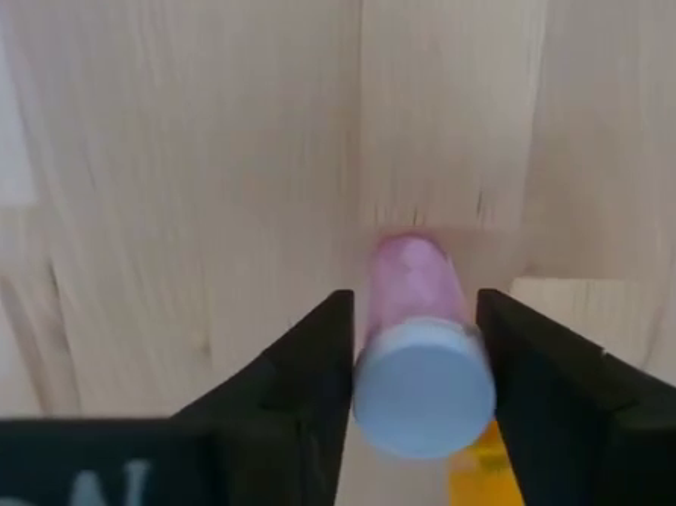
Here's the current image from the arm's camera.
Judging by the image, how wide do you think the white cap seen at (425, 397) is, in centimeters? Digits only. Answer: 2.3
